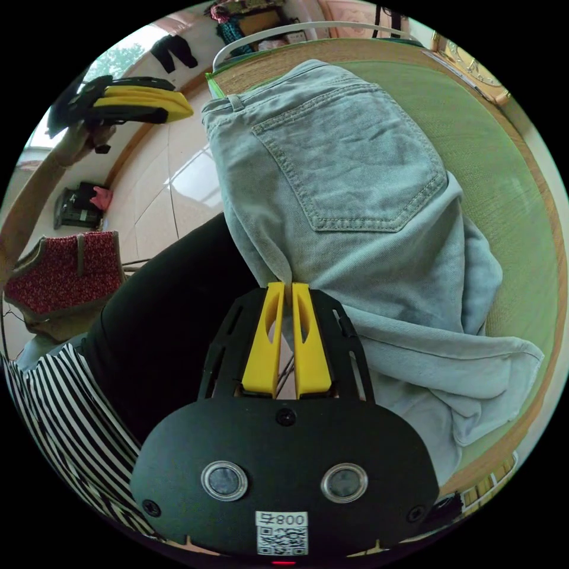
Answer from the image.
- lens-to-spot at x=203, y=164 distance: 898 millimeters.
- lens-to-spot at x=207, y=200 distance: 898 millimeters.
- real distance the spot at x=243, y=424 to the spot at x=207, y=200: 1163 millimeters.
